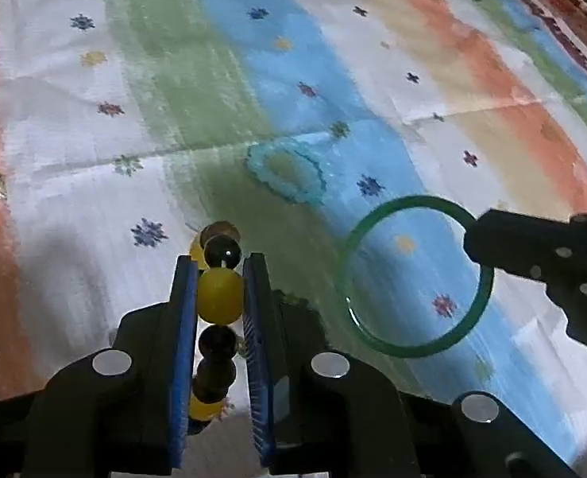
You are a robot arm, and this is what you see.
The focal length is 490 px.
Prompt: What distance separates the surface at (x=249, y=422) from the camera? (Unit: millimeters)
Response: 277 millimeters from the camera.

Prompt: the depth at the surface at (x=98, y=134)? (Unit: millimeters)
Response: It's 341 millimeters away.

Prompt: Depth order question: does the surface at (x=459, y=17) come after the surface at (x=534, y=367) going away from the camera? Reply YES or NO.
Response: YES

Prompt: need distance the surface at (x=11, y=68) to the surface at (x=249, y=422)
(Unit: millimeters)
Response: Around 328 millimeters, point to point.

